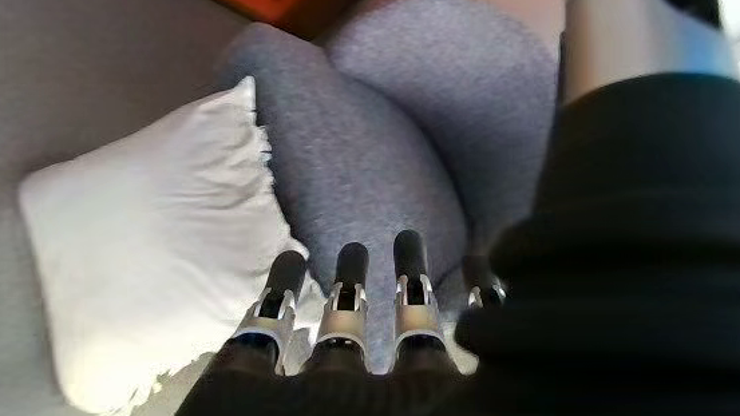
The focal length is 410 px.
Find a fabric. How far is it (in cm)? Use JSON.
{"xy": [159, 229], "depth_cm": 53.9}
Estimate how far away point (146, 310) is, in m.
0.535
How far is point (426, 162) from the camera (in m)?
1.004
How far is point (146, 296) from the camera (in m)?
0.534
